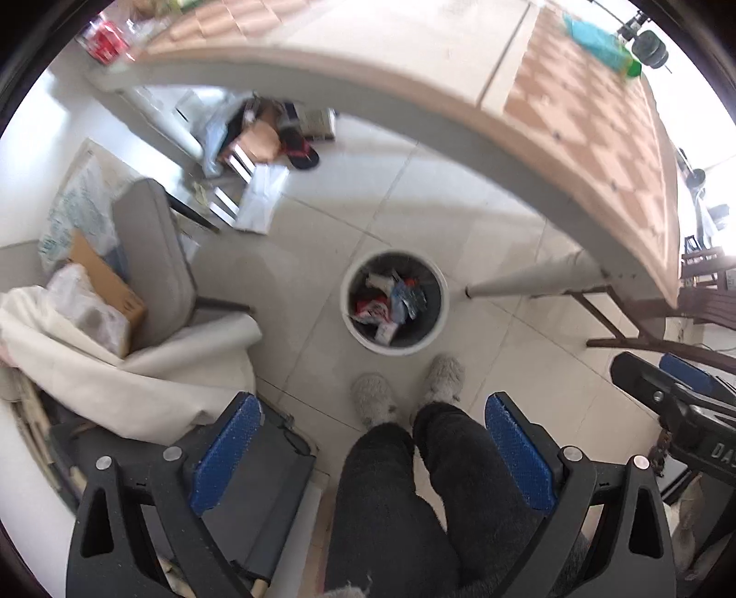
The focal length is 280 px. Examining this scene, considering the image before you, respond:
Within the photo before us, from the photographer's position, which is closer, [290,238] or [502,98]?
[502,98]

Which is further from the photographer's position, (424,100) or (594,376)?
(594,376)

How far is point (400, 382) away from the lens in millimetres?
892

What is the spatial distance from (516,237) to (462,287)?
309mm

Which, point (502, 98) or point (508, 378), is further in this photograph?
point (508, 378)

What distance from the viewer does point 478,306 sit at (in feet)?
2.995

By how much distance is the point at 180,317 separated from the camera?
476mm

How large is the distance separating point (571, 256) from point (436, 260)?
1.802 ft

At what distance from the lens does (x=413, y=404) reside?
0.889 m

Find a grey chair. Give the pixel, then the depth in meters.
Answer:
(152,258), 0.450 meters

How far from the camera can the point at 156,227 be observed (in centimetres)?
45.5

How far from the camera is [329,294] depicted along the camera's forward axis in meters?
0.902

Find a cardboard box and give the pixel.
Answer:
(111, 295)

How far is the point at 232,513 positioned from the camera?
0.383 metres

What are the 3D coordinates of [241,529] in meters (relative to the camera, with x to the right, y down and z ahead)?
(-0.237, 0.397, 0.361)

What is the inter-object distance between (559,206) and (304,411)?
888 mm

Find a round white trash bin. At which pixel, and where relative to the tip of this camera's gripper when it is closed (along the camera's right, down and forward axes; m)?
(436, 322), offset (0.155, -0.010, 0.529)

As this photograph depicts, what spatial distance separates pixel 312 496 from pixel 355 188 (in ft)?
3.363

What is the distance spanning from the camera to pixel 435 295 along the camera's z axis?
2.251 feet

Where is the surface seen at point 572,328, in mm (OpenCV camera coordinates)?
(802, 66, 921)
